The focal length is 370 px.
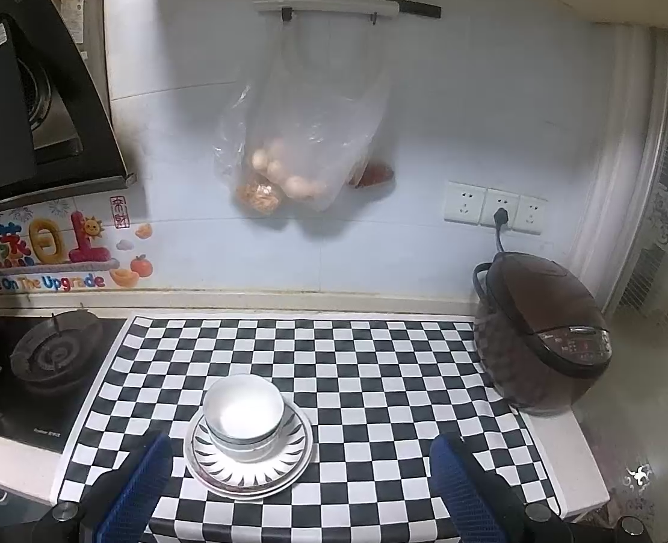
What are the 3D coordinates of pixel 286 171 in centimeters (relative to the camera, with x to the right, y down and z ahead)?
(-8.0, -17.9, 64.1)

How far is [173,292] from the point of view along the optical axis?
0.826 meters

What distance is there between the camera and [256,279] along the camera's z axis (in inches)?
32.67

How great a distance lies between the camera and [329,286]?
2.777 feet

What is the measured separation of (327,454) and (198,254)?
20.15 inches

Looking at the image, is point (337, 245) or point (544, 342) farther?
point (337, 245)

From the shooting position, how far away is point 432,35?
573 millimetres

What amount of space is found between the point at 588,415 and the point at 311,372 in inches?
24.55

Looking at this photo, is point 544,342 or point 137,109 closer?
point 544,342

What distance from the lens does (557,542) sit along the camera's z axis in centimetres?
5.7

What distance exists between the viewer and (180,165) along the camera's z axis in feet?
2.257

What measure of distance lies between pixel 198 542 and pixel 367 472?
0.277 meters

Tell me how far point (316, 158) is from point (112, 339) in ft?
1.856

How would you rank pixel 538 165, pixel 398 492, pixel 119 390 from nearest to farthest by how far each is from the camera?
pixel 398 492
pixel 119 390
pixel 538 165

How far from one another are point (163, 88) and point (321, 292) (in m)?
0.563

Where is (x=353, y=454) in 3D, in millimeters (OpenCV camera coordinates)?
(35, 284, 533)

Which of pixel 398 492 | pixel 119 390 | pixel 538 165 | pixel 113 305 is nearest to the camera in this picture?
pixel 398 492

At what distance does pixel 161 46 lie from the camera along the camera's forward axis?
0.557 m

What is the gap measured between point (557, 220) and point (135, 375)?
38.92 inches

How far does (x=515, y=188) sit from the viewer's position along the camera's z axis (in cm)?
73.3

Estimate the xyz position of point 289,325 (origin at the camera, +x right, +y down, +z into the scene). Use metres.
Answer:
(-0.097, 0.119, 0.805)

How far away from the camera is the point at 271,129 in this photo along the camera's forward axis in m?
0.612

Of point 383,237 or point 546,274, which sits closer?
point 546,274
